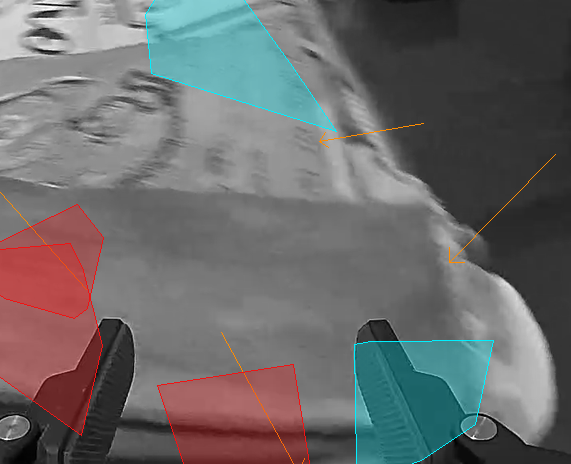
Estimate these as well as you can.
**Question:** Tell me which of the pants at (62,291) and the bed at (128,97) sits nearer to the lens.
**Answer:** The pants.

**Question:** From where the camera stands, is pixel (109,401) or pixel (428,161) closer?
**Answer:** Pixel (109,401), by the look of it.

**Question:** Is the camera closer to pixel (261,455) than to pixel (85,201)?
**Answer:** Yes

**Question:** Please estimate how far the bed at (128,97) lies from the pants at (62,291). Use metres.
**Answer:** approx 0.225 meters

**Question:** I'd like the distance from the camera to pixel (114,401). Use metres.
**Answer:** The depth is 0.092 meters.

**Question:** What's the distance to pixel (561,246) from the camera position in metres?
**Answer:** The camera is 0.869 meters from pixel (561,246).

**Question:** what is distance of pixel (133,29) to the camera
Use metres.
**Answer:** 0.468 meters from the camera.

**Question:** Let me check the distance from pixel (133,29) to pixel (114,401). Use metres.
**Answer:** Straight line: 0.465 meters.

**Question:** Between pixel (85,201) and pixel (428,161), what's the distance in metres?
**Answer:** I'd say 0.892 meters.

